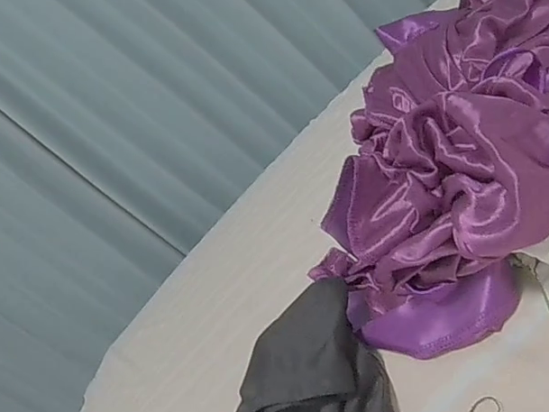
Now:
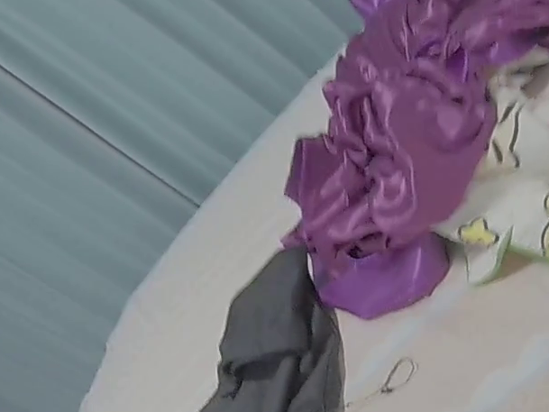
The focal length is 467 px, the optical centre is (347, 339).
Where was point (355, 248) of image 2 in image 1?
[417, 277]
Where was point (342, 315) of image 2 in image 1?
[388, 356]
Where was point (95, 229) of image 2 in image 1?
[76, 276]
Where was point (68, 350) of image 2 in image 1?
[43, 401]
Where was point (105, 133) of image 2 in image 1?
[92, 179]
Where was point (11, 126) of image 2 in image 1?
out of view
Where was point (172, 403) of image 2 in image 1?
out of view
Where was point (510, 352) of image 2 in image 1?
out of view
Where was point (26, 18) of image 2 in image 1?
[18, 56]
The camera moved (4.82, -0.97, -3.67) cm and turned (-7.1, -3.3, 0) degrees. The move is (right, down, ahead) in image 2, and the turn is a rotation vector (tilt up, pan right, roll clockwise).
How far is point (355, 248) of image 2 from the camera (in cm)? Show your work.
Match in image 1: (417, 277)
Lens distortion: small
Corrected for the turn = (417, 277) rotated by (7.1, 3.3, 0) degrees = (447, 216)
Shift in x = 447 - 355 = 92 px
Pixels from centre = 447 - 347 = 100 px
Depth = (focal length · move right - pixels from centre · move ahead) / shift = (467 · 4.82 - 100 · (-3.67)) / 92 = (2250.94 - (-367)) / 92 = 2617.94 / 92 = 28.5 cm
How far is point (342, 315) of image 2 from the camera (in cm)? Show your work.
Match in image 1: (388, 356)
Lens distortion: small
Corrected for the turn = (388, 356) rotated by (7.1, 3.3, 0) degrees = (415, 298)
Shift in x = 415 - 342 = 73 px
Pixels from centre = 415 - 347 = 68 px
Depth = (focal length · move right - pixels from centre · move ahead) / shift = (467 · 4.82 - 68 · (-3.67)) / 73 = (2250.94 - (-249.56)) / 73 = 2500.5 / 73 = 34.3 cm
